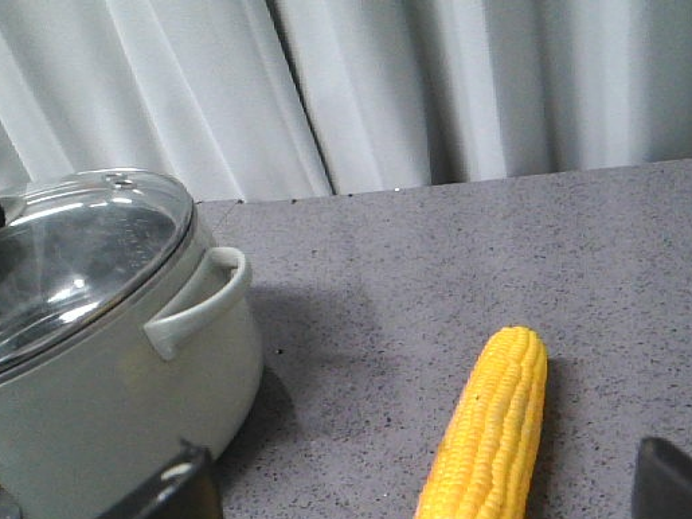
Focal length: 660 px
[INFO] jaw tips to the corn seen at (468, 516) forward along the approach axis: 14 cm
[INFO] in-hand camera vertical offset from the gripper's centerline to the corn seen at (468, 516): down by 12 cm
[INFO] L/R of the corn seen at (468, 516) w.r.t. gripper: right
